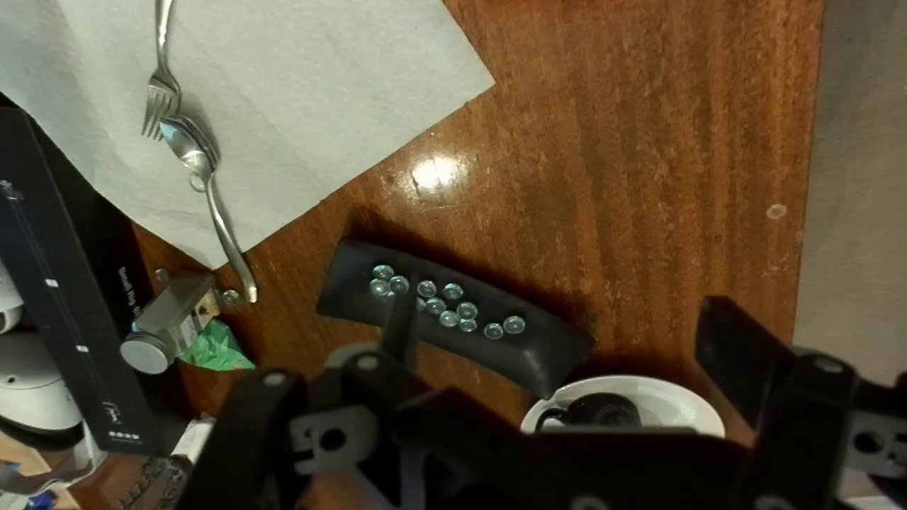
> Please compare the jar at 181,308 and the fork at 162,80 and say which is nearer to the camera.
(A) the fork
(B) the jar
A
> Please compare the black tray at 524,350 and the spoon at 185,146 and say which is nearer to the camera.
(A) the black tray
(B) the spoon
B
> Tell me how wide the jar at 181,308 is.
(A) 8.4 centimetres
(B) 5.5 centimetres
B
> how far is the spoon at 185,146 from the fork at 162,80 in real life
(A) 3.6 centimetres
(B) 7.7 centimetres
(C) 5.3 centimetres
C
